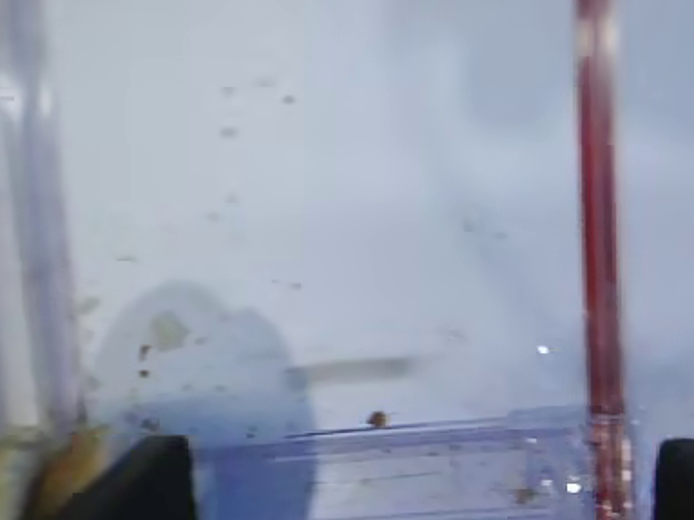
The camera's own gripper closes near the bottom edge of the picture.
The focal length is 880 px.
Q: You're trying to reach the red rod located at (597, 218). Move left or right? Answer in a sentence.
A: To reach the red rod located at (597, 218), the hand has to go right.
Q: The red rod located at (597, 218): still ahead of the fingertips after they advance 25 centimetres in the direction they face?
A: no
